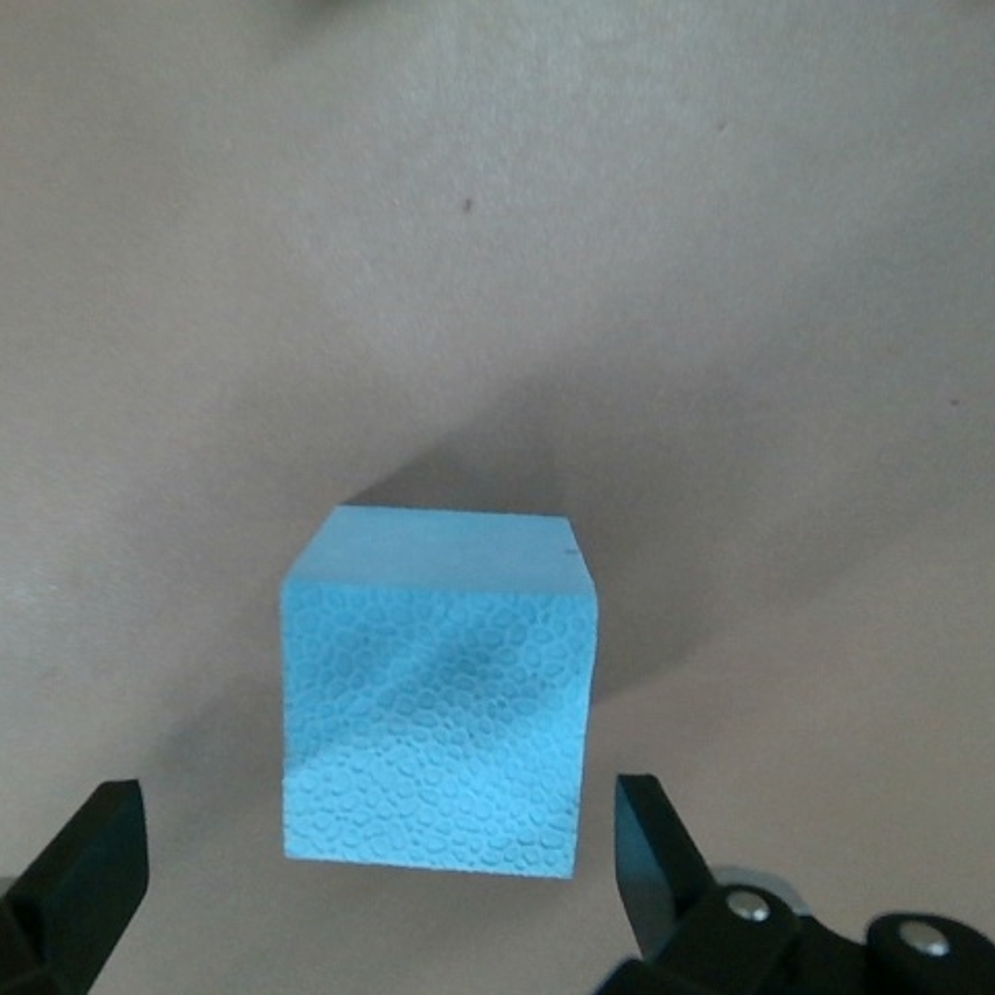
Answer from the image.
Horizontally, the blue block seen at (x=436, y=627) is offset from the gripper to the right.
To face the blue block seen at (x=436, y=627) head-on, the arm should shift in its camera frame up.
